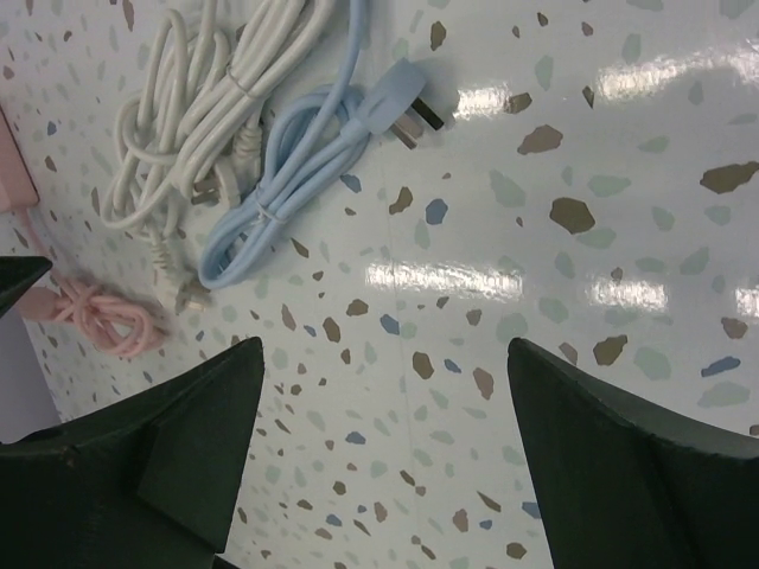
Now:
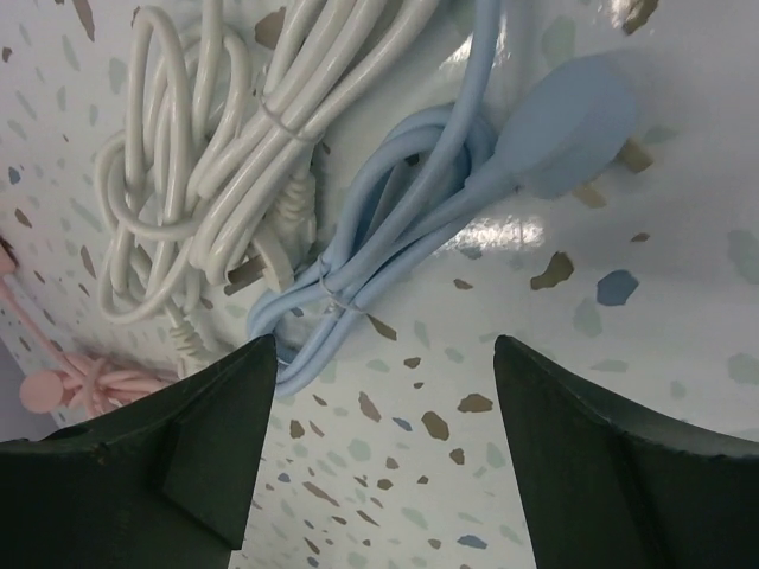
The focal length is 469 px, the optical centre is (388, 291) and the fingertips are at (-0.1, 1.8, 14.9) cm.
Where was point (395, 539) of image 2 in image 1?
[301, 445]
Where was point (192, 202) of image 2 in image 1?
[180, 140]
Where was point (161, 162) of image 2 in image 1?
[163, 112]
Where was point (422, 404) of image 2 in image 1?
[323, 311]
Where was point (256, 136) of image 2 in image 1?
[222, 91]
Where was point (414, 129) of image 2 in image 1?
[314, 93]
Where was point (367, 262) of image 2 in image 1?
[283, 180]
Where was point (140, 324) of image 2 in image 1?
[128, 254]
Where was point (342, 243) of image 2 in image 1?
[269, 169]
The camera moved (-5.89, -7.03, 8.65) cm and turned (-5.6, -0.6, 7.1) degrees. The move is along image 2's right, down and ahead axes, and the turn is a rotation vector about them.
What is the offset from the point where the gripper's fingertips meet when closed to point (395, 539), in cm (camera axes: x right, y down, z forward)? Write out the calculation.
Same point in image 1: (301, 445)
Lens distortion: small
Corrected for the turn = (301, 445) rotated by (5.6, 0.6, -7.1) degrees = (325, 404)
Disparity in y = 404 − 539 = -135 px
Pixels from centre = 404 − 291 = 113 px
Depth = (focal length × move down − pixels from centre × move ahead) / disparity = (469 × (-7.03) − 113 × 8.65) / (-135) = (-3297.07 − 977.45) / (-135) = -4274.52 / (-135) = 31.7 cm
Right of the camera ≈ 0.4 cm
Down from the camera ≈ 17.0 cm
Offset = (right, down, depth) − fingertips = (0.4, 17.0, 31.7) − (-0.1, 1.8, 14.9) = (0.5, 15.2, 16.8) cm
Is that point where the fingertips would close? no
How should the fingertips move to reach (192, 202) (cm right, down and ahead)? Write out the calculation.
Same point in image 1: (180, 140)
Lens distortion: small
Corrected for the turn = (180, 140) rotated by (5.6, 0.6, -7.1) degrees = (158, 116)
Disparity in y = 116 − 202 = -86 px
Pixels from centre = 116 − 291 = -175 px
Depth = (focal length × move down − pixels from centre × move ahead) / disparity = (469 × (-7.03) − (-175) × 8.65) / (-86) = (-3297.07 − (-1513.75)) / (-86) = -1783.32 / (-86) = 20.7 cm
Right of the camera = (x − centre x) × depth / focal length = (192 − 388) × 20.7 / 469 = -8.7 cm
Down from the camera = (y − centre y) × depth / focal length = (202 − 291) × 20.7 / 469 = -3.9 cm
Offset = (right, down, depth) − fingertips = (-8.7, -3.9, 20.7) − (-0.1, 1.8, 14.9) = (-8.6, -5.7, 5.8) cm
Is that point where the fingertips would close? no
